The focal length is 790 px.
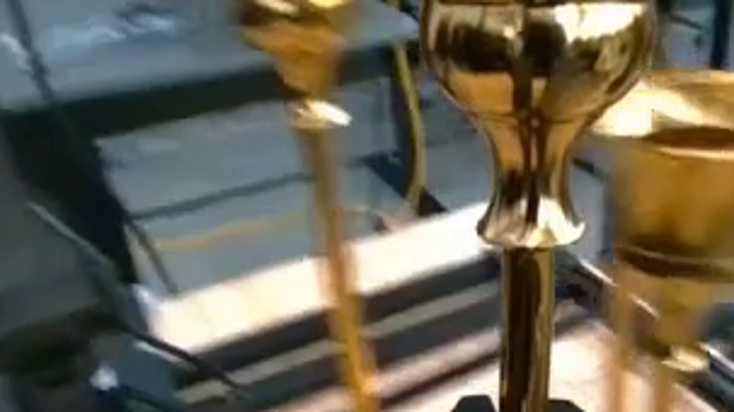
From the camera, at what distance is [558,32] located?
0.08m

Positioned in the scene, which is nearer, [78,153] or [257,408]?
[257,408]

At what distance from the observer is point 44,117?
72.6 cm

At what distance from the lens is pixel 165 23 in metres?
0.86

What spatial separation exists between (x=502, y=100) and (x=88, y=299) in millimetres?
392

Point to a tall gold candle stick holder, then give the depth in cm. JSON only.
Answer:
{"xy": [517, 3], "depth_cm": 8.1}

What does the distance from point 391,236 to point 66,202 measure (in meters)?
0.30

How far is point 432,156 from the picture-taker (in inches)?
120.73

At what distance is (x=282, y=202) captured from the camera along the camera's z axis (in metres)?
2.82

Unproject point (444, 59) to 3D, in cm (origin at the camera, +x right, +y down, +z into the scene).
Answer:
(0.9, -1.6, 8.7)

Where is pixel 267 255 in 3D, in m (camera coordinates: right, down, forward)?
(-0.299, 0.159, 2.475)

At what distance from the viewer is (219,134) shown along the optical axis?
3.45 metres

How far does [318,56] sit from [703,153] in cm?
6.9

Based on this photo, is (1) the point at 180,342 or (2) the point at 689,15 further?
(2) the point at 689,15

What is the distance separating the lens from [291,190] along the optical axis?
2894mm

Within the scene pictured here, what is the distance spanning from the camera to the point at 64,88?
2.449 feet

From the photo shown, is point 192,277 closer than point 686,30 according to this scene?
Yes

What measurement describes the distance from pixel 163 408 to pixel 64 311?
0.11m
